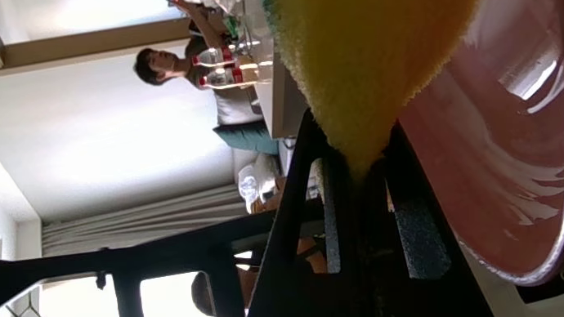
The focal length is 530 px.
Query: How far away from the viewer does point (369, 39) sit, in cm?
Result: 9.5 centimetres or so.
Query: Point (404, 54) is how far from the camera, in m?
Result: I'd estimate 0.097 metres.
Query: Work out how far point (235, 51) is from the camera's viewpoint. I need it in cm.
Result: 196.9 centimetres.
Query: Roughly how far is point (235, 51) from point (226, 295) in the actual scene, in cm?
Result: About 177.6 centimetres.
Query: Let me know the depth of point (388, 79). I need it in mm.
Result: Maybe 99 millimetres.
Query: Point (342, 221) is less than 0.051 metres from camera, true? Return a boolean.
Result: False
